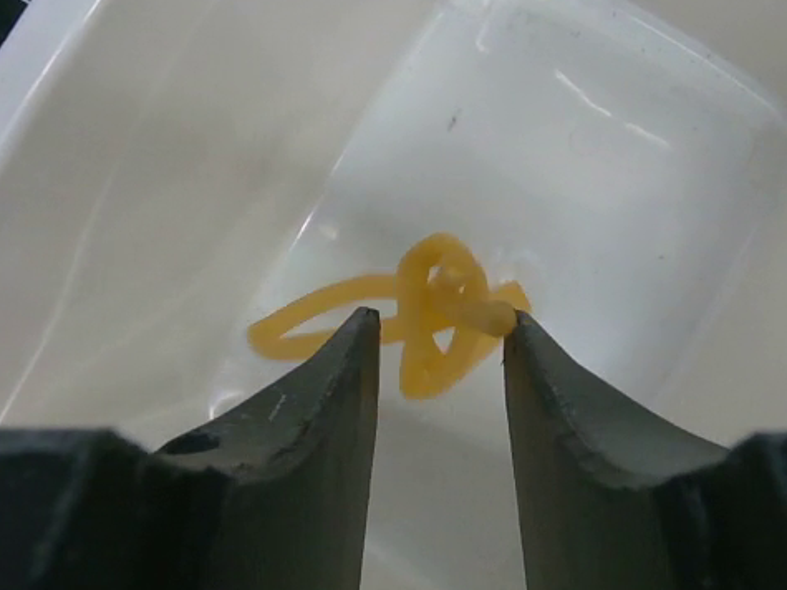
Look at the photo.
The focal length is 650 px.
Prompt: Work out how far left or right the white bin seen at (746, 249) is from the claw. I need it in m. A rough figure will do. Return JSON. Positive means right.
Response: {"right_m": 0.14}

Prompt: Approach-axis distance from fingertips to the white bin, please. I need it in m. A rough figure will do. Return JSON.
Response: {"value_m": 0.11}

